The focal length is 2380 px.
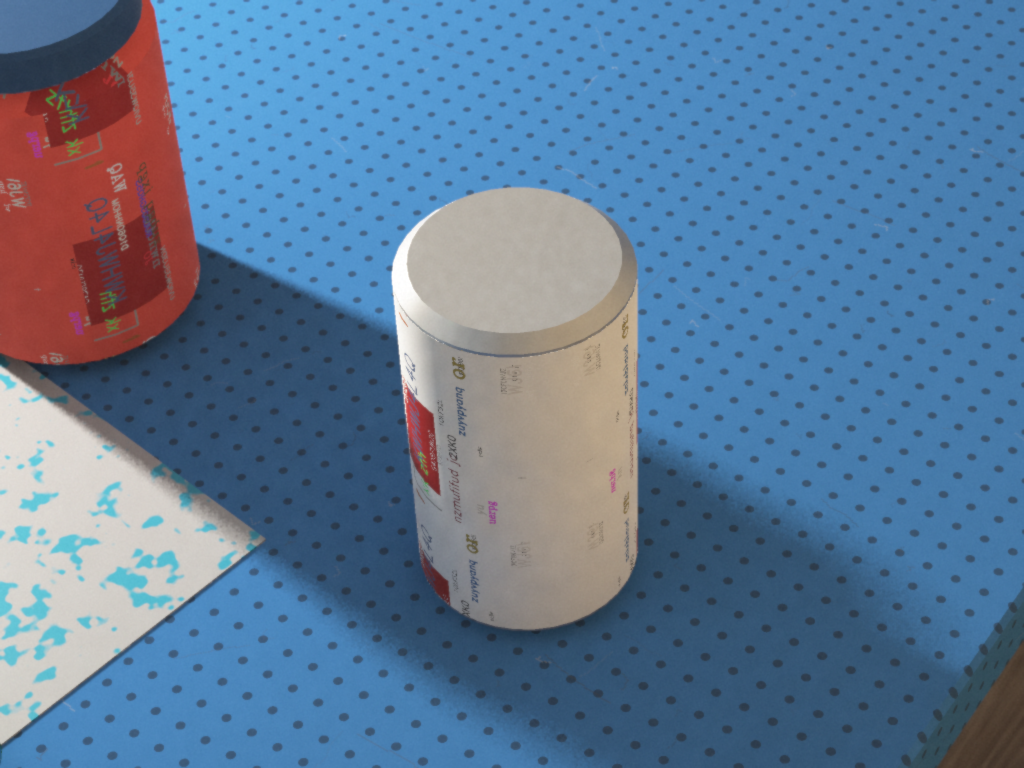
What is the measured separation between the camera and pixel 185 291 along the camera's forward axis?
794 mm

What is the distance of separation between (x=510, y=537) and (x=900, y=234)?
0.223m

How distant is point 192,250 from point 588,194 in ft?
0.469

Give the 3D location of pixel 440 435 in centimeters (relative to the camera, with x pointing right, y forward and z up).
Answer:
(-2.0, 65.0, -1.4)

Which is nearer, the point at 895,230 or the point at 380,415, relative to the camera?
the point at 380,415

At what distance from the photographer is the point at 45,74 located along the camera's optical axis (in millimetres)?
703

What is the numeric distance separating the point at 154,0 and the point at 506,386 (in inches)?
14.53

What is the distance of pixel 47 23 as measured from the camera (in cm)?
70.6

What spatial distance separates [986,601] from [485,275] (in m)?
0.189

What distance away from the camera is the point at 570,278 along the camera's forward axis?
630 millimetres

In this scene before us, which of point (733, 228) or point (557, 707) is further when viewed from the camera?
point (733, 228)

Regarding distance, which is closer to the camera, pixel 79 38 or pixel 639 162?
pixel 79 38

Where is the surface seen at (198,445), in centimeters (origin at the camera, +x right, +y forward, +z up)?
(-10.0, 76.1, -2.0)

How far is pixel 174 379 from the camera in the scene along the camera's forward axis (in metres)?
0.783

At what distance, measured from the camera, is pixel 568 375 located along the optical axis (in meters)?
0.626

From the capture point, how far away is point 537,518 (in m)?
0.662

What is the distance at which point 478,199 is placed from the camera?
0.654 meters

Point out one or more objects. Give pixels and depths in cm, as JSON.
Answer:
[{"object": "can", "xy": [521, 404], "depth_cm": 62.9}]
